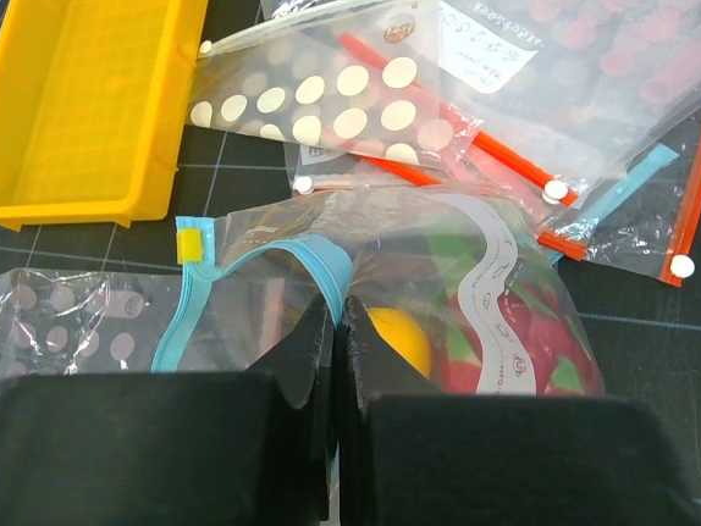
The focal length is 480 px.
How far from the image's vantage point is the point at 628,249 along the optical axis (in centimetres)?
34.3

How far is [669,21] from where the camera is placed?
0.368 meters

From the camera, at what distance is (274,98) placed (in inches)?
17.30

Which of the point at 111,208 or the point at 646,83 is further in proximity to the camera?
the point at 111,208

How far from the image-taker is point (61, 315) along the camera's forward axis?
471 mm

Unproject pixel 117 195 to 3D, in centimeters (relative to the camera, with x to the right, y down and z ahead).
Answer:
(-24.4, -7.1, 49.4)

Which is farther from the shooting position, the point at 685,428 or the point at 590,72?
the point at 590,72

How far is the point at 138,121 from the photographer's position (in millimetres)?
514

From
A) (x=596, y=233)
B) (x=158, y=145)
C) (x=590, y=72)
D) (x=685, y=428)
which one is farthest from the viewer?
(x=158, y=145)

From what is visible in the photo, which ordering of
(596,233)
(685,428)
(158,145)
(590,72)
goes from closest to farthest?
(685,428), (596,233), (590,72), (158,145)

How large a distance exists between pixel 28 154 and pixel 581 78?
0.588m

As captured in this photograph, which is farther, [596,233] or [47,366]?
[47,366]

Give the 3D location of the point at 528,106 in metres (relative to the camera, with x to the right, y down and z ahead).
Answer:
(0.145, -0.127, 0.387)

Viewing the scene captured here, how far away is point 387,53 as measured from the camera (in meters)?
0.406

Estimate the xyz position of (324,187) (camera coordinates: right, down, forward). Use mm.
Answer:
(-23, -67, 422)

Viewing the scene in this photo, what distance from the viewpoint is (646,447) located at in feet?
0.107

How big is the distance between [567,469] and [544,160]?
1.224 ft

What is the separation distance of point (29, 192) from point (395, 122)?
427 mm

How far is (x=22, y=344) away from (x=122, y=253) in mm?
137

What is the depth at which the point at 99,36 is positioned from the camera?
571mm

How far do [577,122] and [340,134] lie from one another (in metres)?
0.188

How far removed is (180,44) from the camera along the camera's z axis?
47.0 cm

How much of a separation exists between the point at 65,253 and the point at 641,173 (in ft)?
1.769
